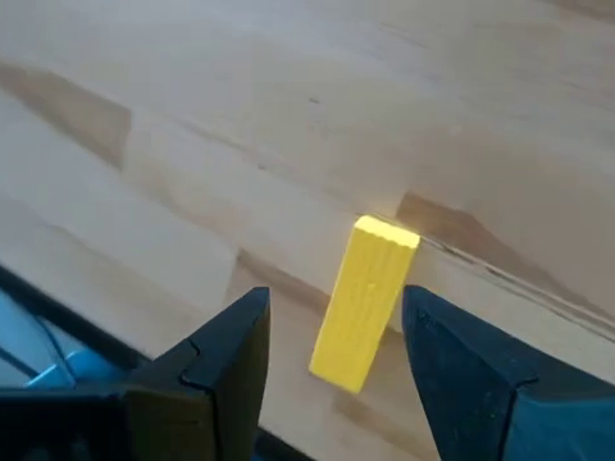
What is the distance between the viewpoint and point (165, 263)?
0.690 feet

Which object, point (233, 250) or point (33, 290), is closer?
point (233, 250)

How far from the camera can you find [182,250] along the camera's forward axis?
8.02 inches

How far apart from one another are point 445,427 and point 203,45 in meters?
0.157

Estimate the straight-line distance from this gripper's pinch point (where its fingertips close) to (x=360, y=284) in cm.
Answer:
5.2

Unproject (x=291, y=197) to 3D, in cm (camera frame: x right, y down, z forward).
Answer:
(-0.7, -1.4, 17.4)

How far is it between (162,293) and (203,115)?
0.098 m

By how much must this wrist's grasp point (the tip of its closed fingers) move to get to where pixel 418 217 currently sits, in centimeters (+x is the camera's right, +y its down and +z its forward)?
(3.3, -2.4, 4.8)

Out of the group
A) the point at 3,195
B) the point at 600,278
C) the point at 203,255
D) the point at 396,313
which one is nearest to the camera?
the point at 600,278

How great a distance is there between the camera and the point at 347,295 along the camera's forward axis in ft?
0.537

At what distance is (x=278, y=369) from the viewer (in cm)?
20.6

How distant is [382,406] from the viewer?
0.625ft

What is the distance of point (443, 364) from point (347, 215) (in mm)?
92

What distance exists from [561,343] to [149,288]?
0.191m

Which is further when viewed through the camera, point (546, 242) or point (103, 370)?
point (103, 370)

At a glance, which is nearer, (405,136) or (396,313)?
(405,136)

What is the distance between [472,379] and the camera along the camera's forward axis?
0.235 ft

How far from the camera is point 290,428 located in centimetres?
21.5

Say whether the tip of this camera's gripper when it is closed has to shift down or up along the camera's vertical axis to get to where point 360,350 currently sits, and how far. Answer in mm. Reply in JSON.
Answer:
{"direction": "down", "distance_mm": 30}

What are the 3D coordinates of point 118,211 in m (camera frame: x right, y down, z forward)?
(-0.097, -0.010, 0.211)

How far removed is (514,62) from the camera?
13.1 centimetres

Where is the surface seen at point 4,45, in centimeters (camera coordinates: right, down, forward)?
(-15.2, -9.3, 20.3)

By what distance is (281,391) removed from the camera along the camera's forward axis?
0.688ft

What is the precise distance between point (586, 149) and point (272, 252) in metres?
0.123

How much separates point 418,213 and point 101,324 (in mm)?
196

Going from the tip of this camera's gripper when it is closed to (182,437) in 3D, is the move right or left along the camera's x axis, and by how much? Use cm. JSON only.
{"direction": "left", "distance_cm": 2.3}

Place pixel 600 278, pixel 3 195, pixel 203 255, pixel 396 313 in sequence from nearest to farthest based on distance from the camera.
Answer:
pixel 600 278 < pixel 396 313 < pixel 203 255 < pixel 3 195
